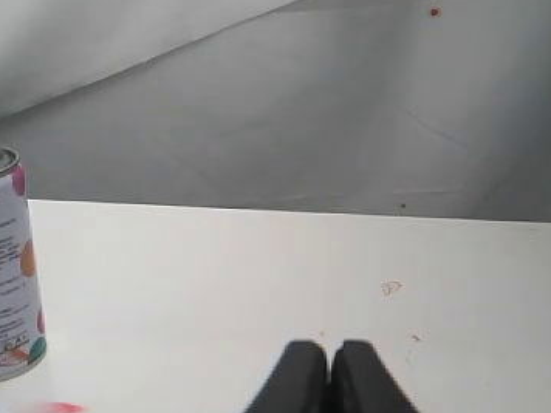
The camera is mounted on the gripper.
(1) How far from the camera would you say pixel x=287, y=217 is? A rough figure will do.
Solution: It's roughly 28 inches from the lens.
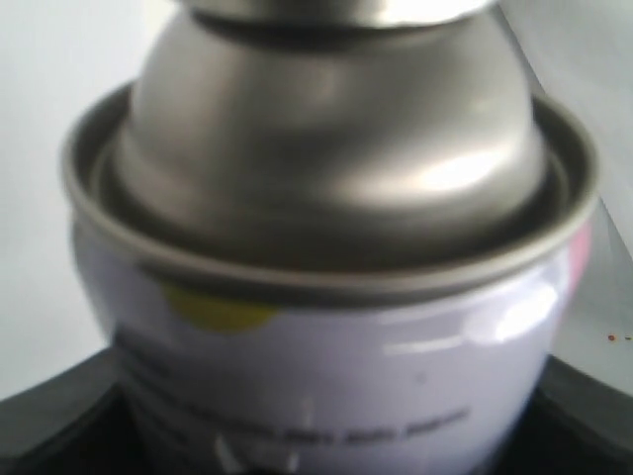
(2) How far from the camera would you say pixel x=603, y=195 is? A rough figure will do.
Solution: It's roughly 25 inches from the lens.
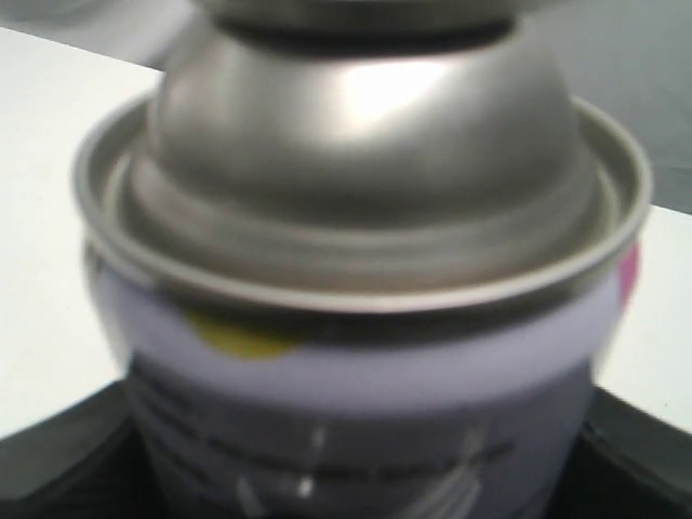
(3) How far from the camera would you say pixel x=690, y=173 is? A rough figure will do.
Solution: It's roughly 21 inches from the lens.
